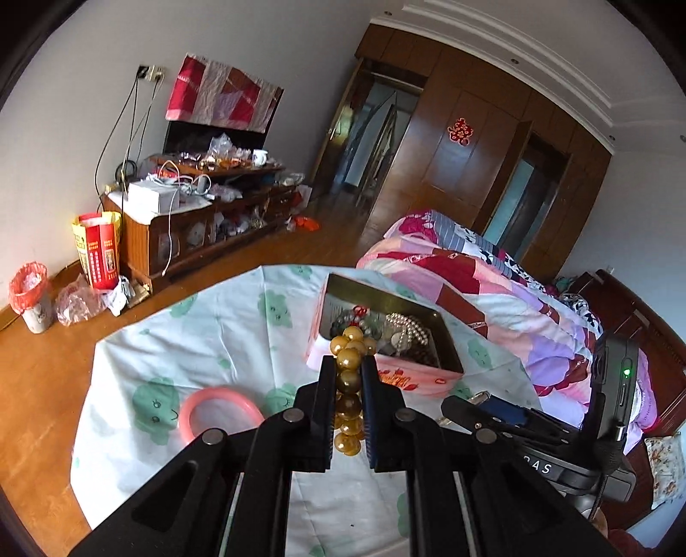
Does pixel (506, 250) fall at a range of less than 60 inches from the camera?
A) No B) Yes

A) No

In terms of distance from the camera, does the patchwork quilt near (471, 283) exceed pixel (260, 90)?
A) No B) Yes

A) No

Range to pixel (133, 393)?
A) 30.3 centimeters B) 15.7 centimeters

B) 15.7 centimeters

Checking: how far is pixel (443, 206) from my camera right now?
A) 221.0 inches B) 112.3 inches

B) 112.3 inches

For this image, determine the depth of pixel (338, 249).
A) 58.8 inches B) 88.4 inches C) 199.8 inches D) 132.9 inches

B) 88.4 inches

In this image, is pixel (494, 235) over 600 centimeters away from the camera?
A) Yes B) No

B) No

